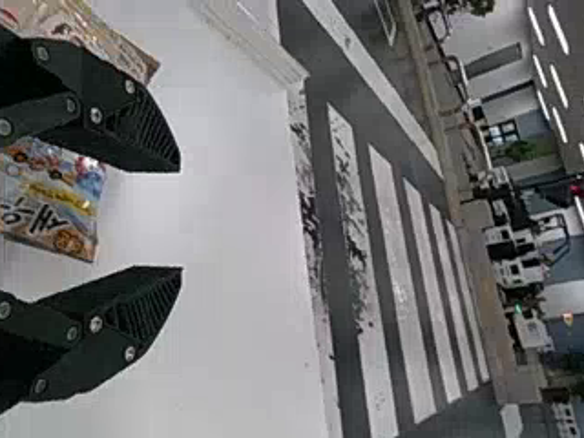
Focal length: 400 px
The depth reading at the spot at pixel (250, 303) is 1.5 feet.
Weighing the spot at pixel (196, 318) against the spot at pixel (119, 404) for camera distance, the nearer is the spot at pixel (119, 404).
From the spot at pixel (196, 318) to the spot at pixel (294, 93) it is 7.4 feet.
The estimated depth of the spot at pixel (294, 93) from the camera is 8.1 feet.
